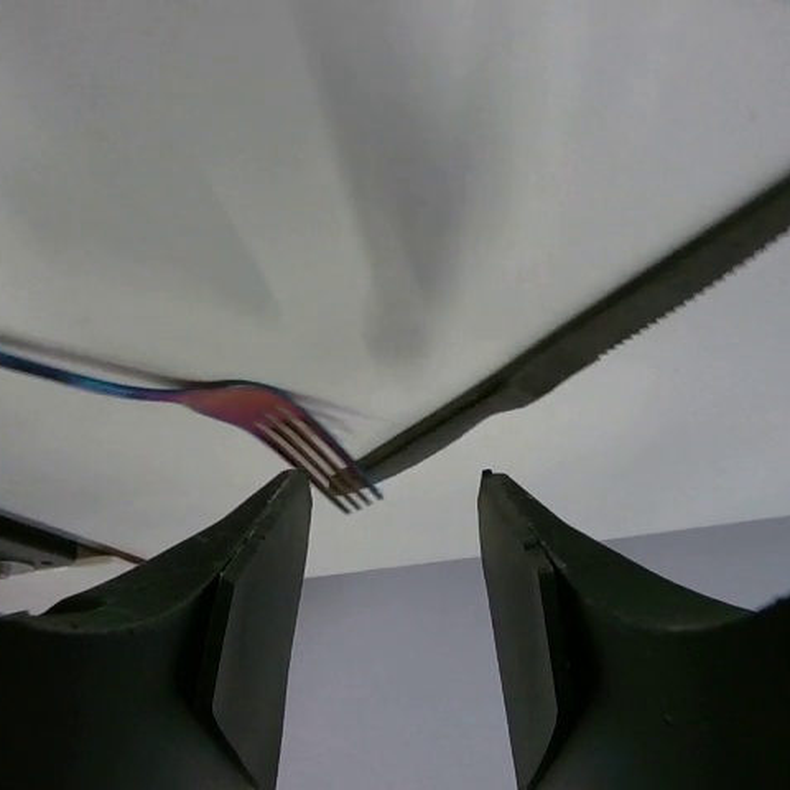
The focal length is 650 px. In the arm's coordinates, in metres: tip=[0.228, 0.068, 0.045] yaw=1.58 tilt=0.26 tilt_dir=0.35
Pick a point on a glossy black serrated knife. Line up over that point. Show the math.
Glossy black serrated knife: at (738, 237)
Spot straight below the gripper: (377, 328)
Offset right in the image ≈ 0.082 m
Offset up in the image ≈ 0.028 m
Image right, in the arm's axes = (cos(yaw), sin(yaw)) = (cos(1.58), sin(1.58)) = (-0.009, 1.000)
Image up, in the arm's axes = (-sin(yaw), cos(yaw)) = (-1.000, -0.009)
Move = offset right × image right + offset up × image up = 0.082 × (-0.009, 1.000) + 0.028 × (-1.000, -0.009) = (-0.029, 0.082) m
New position = tip + move = (0.228, 0.068) + (-0.029, 0.082) = (0.199, 0.150) m
Length of the move = √((-0.029)² + 0.082²) = 0.087 m
Lined up already (within 0.02 m)? 0.087 ≥ 0.02, so no
